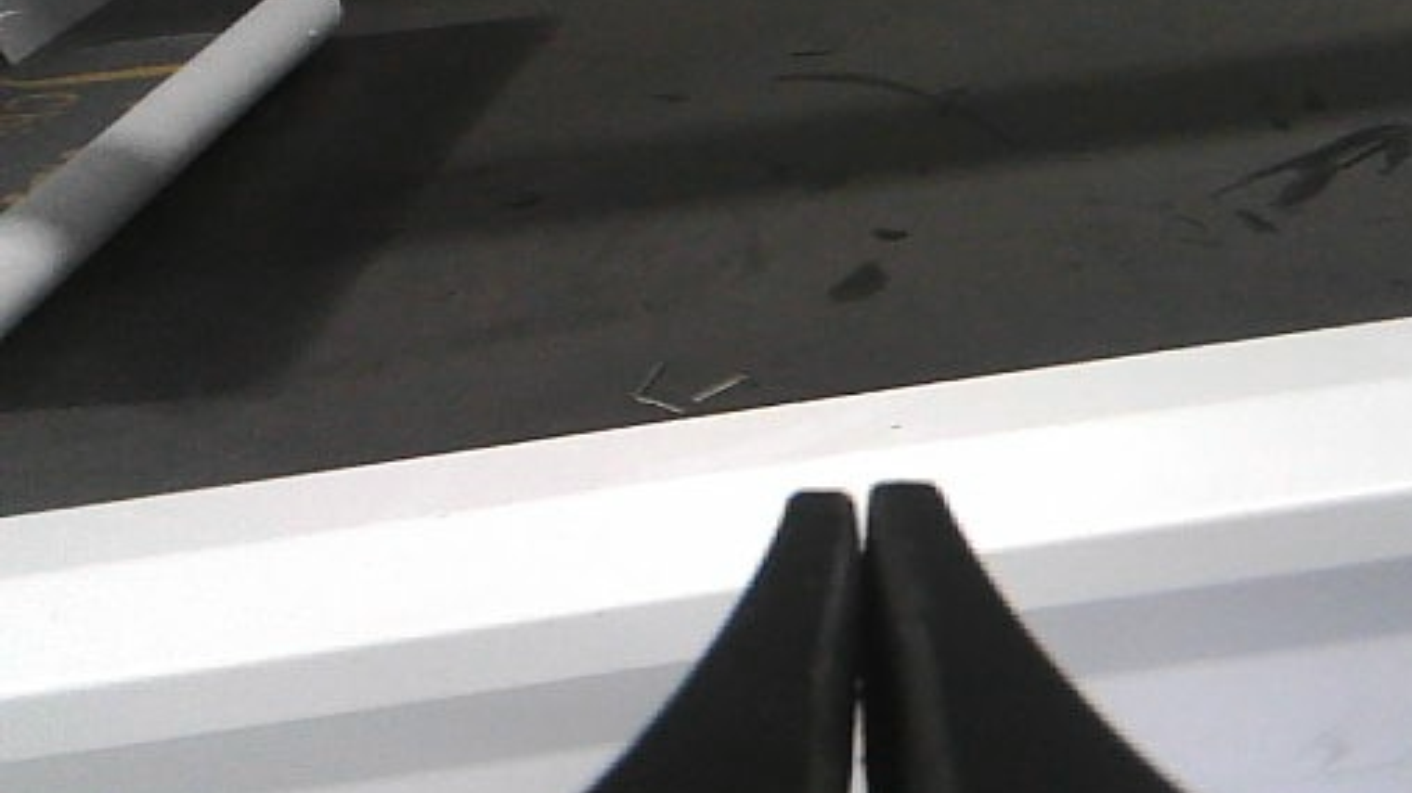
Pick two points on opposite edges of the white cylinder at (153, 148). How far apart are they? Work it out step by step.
Physical size ~ 3.3 cm
Opposite edges: (122, 115), (177, 174)
Size in pixels = sqrt((177 - 122)**2 + (174 - 115)**2) = 81 px
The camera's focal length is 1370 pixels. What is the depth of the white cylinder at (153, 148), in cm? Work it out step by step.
Depth = focal length * physical size / size in pixels = 1370 * 3.3 / 81 = 55.8 cm
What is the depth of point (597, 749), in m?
0.33
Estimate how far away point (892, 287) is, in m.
0.45
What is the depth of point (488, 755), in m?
0.33
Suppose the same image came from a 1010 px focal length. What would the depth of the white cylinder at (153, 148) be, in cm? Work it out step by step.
Depth = focal length * physical size / size in pixels = 1010 * 3.3 / 81 = 41.1 cm
